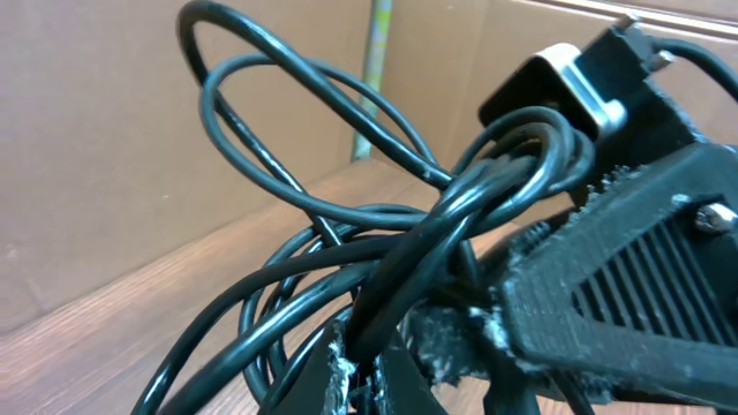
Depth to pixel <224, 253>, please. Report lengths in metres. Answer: Close to 0.646 m.
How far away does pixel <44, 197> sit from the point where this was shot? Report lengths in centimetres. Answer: Around 45.2 cm.
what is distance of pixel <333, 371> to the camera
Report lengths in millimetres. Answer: The depth is 69 mm.
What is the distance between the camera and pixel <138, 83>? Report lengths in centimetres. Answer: 48.0 cm, roughly.
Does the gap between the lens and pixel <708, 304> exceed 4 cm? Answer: Yes
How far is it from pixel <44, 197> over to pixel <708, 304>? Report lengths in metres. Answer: Best guess: 0.601 m.
